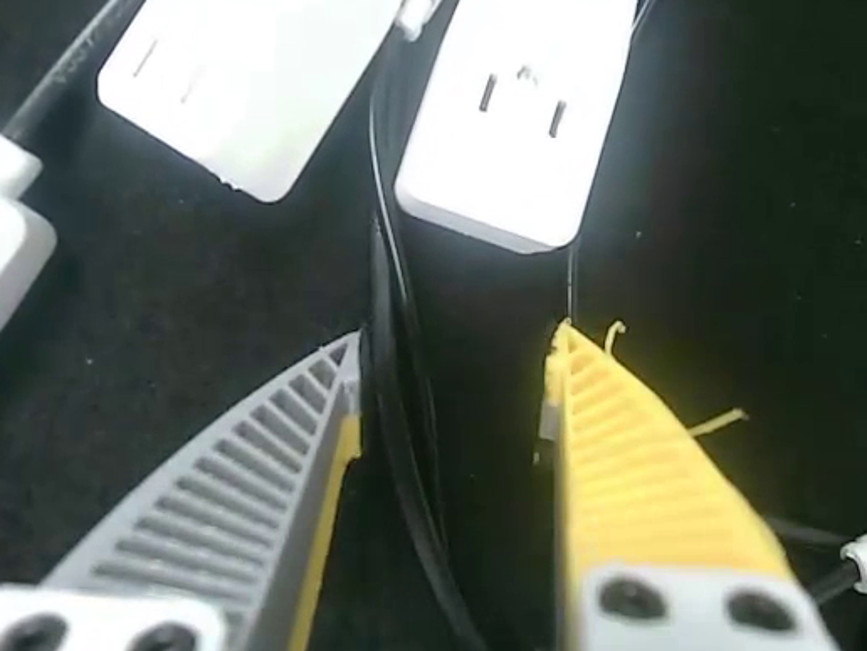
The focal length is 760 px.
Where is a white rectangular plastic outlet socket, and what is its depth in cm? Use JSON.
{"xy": [514, 84], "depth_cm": 12.6}
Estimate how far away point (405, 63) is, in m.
0.136
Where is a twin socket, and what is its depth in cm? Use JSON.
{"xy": [269, 17], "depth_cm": 11.7}
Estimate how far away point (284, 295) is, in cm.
13.9
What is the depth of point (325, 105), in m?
0.121
